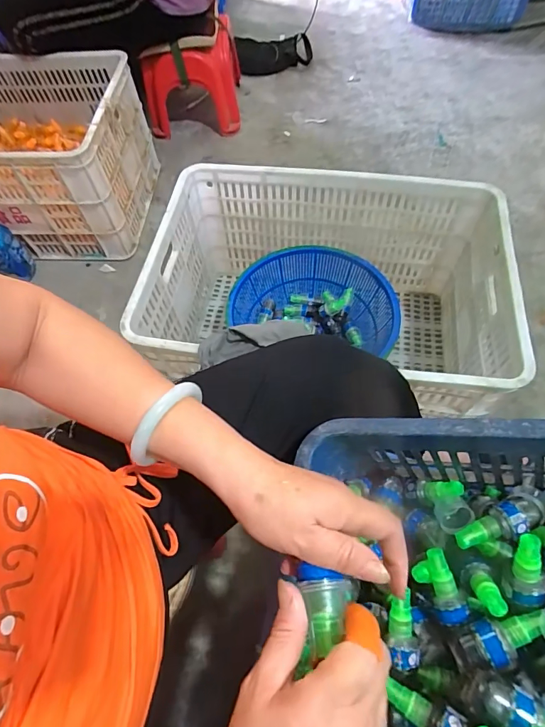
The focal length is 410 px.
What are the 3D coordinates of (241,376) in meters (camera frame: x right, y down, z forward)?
(-0.036, 0.015, 0.473)

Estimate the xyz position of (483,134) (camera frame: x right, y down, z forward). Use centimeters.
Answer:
(69.4, -75.4, 133.4)

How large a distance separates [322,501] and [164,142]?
1.412 metres

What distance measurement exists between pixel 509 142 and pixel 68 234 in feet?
4.499

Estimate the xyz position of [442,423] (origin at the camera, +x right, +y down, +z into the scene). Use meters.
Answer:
(0.145, 0.051, 0.349)

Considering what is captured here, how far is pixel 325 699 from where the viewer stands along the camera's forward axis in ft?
0.677

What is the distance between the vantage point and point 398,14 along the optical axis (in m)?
1.806

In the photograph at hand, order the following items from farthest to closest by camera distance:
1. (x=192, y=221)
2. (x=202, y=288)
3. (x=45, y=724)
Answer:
(x=202, y=288)
(x=192, y=221)
(x=45, y=724)

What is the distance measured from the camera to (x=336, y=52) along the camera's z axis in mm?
1545

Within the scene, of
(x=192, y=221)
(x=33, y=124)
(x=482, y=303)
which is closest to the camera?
(x=482, y=303)

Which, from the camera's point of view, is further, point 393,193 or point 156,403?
point 393,193

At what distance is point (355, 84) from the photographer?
144.7cm

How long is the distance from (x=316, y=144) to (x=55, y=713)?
1.433m

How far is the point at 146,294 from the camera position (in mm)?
672

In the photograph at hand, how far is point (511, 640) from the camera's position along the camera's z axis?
0.307 metres

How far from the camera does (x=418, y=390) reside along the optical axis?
2.018 ft

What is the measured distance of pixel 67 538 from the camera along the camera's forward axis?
0.954 ft

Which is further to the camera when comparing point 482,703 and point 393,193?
point 393,193

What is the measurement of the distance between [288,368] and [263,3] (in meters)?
1.901

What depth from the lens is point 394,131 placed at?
4.305 feet

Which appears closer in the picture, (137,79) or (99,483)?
(99,483)

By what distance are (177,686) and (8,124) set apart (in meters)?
1.379

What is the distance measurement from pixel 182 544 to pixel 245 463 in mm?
242
